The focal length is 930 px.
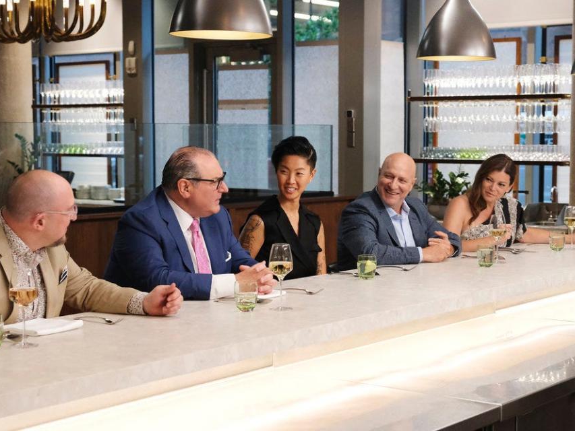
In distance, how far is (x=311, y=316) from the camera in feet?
9.47

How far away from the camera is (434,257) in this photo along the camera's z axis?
4371 mm

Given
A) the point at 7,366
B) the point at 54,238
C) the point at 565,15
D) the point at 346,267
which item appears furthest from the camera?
the point at 565,15

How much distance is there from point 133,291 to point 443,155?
22.8 feet

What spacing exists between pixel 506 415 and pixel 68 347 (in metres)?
1.24

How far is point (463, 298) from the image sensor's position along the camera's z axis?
131 inches

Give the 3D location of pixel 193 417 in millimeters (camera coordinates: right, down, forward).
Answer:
(-245, 524, 2408)

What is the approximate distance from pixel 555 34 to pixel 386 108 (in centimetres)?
192

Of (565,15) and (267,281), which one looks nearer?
(267,281)

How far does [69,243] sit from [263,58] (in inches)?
180

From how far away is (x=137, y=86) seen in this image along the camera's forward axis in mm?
10833

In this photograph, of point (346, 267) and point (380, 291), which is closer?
point (380, 291)

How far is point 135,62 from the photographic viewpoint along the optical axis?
10809 millimetres

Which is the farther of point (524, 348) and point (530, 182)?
point (530, 182)

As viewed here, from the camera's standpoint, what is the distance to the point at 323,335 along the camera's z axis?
2757 mm

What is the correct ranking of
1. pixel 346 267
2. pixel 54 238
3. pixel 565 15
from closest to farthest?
pixel 54 238 → pixel 346 267 → pixel 565 15

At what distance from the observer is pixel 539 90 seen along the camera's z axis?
8.86m

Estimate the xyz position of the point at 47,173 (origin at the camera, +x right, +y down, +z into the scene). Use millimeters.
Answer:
(-822, -144, 3175)

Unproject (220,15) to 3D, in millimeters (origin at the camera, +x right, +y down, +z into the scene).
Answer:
(-264, -782, 3630)

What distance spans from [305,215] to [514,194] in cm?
515

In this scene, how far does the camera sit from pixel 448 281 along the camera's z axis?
146 inches

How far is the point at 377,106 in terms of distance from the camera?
32.4 feet

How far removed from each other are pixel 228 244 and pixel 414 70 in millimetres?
6585
